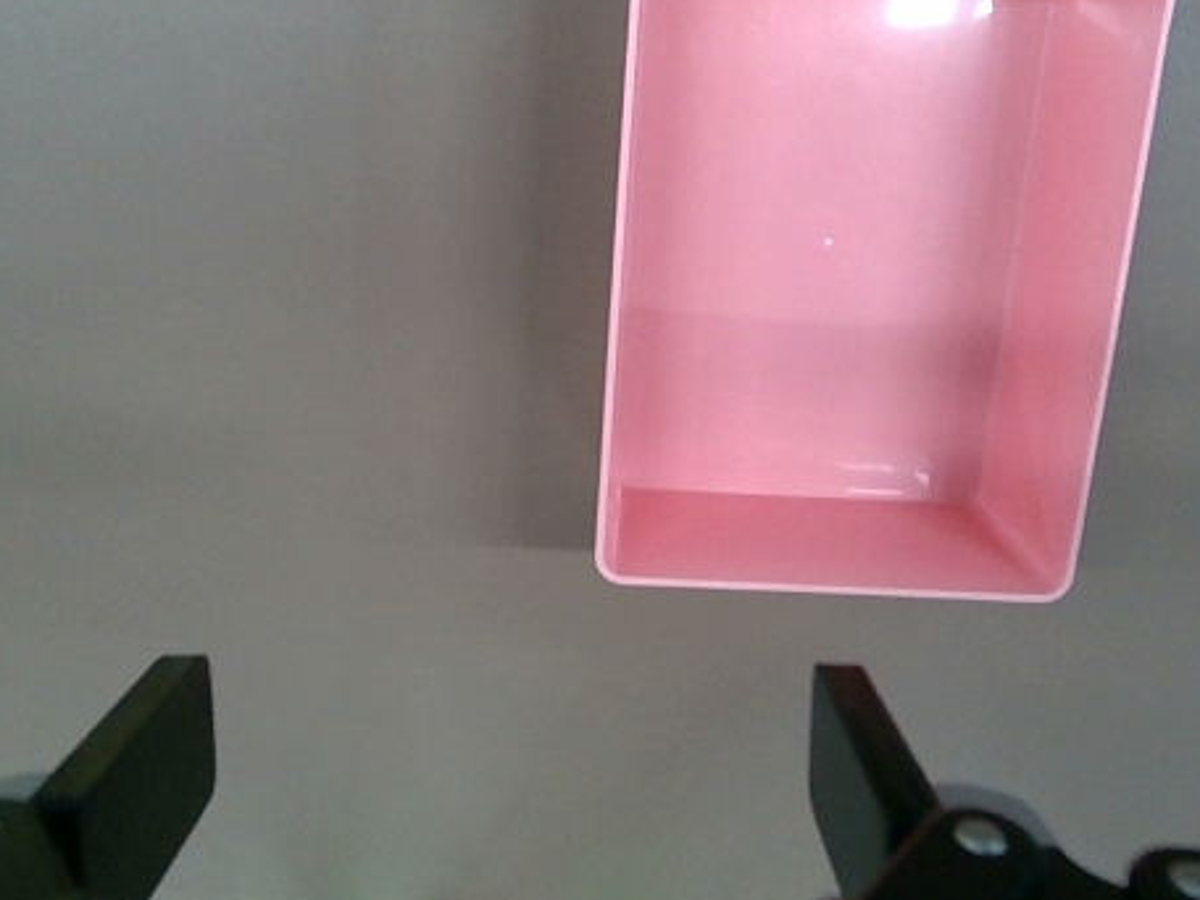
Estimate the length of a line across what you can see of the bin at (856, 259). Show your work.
Real span ≈ 25.3 cm
Edges: (618, 241), (1124, 275)
Apparent span = √((1124 - 618)² + (275 - 241)²) = 507 px
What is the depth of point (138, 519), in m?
0.60
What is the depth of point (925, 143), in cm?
55.8
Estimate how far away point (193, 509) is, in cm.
60.2
